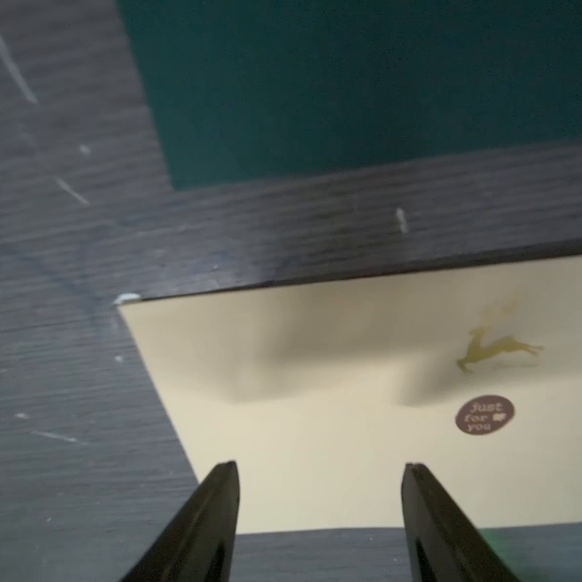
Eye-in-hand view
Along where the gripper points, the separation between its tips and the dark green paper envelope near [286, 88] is 0.018m.
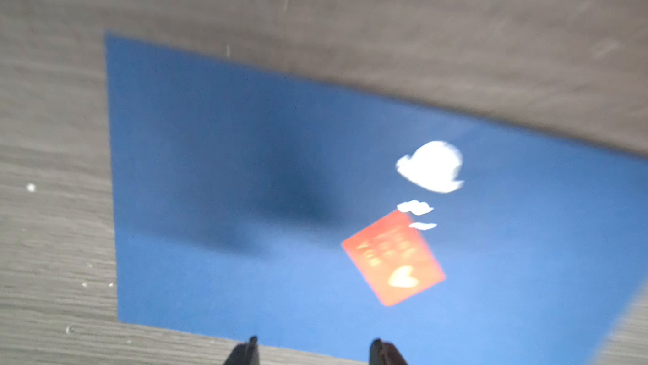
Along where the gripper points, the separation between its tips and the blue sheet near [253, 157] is 0.039m.
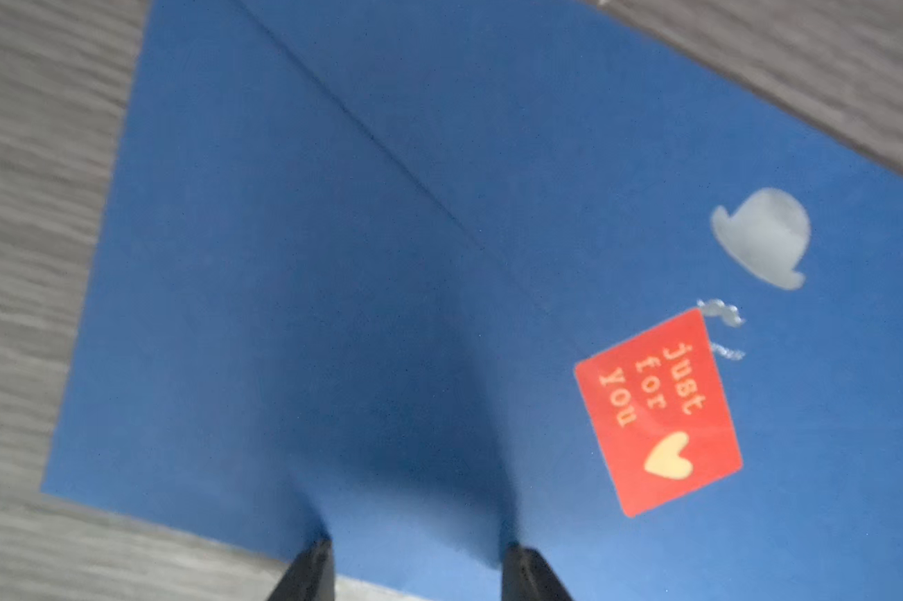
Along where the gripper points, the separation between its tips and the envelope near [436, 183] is 0.020m.
